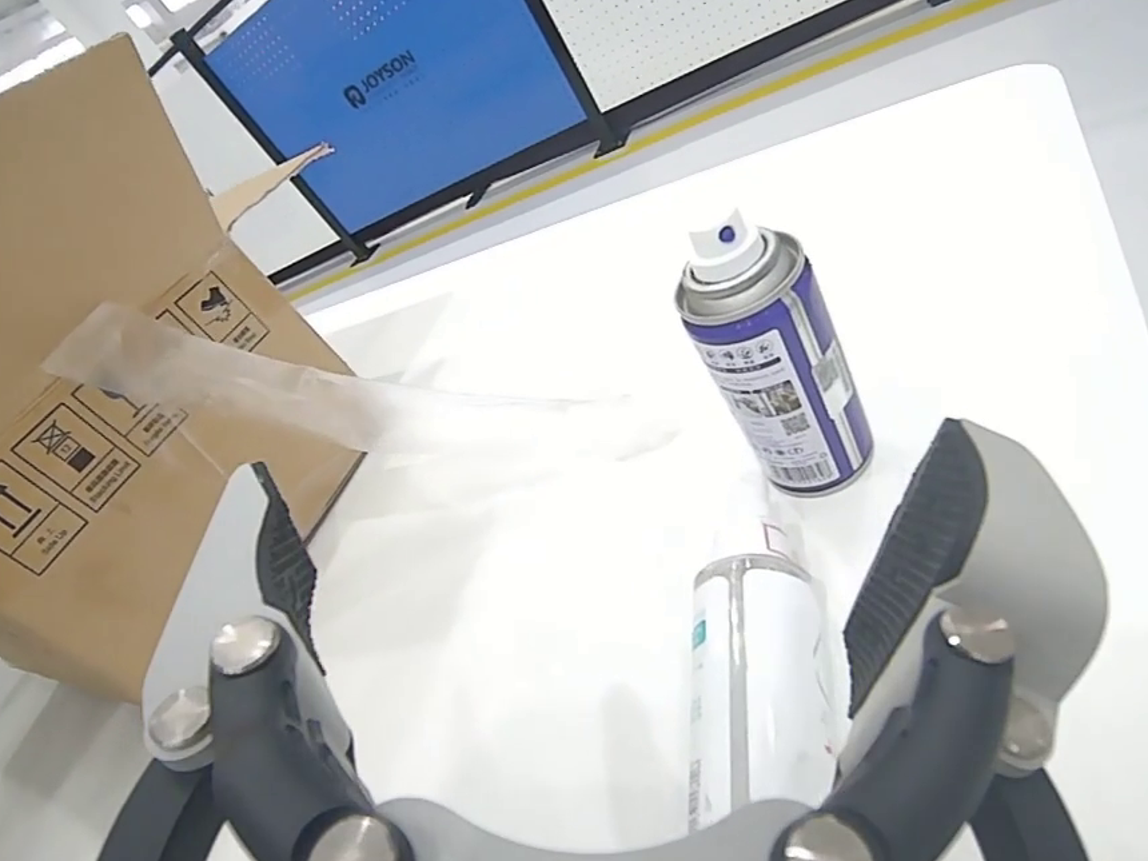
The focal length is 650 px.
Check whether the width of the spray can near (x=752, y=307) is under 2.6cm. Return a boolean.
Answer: false
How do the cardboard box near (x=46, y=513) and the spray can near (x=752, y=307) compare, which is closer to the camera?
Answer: the spray can
